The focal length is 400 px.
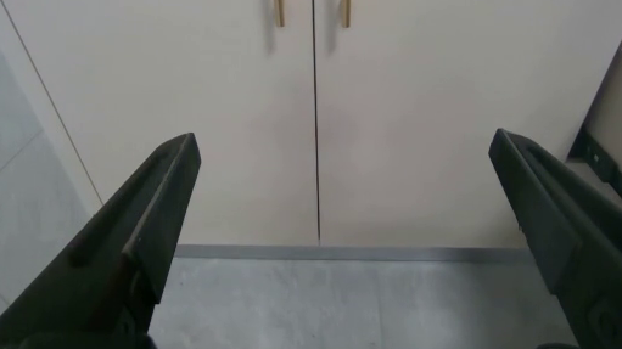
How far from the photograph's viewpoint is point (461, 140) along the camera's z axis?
0.61 metres

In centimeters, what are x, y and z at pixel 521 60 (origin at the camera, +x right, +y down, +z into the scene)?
(27.9, -15.2, 52.1)

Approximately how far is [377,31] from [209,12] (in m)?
0.21

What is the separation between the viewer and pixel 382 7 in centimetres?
48.3

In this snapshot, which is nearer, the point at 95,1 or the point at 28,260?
the point at 95,1

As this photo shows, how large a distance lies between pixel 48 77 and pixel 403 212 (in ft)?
1.96

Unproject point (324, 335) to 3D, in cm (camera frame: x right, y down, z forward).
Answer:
(2.5, 30.7, 77.5)

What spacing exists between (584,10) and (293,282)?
26.94 inches

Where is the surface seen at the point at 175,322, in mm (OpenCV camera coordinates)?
(-266, 291, 799)

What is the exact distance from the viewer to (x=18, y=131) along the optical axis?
0.58 m

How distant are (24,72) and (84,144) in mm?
131

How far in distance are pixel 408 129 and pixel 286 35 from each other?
229mm

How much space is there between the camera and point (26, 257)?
609 millimetres

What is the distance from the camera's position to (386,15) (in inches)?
19.22

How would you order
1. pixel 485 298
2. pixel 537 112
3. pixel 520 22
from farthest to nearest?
pixel 485 298, pixel 537 112, pixel 520 22

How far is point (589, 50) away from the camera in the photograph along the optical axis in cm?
50.7

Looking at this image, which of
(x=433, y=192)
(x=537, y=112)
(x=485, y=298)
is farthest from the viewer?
(x=485, y=298)

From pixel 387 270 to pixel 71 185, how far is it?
0.64m

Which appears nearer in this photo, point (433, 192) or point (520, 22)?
point (520, 22)

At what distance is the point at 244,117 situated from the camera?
0.60 metres

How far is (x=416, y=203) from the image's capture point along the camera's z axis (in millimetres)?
709

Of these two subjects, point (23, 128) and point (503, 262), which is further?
point (503, 262)

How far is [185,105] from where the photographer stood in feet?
1.93
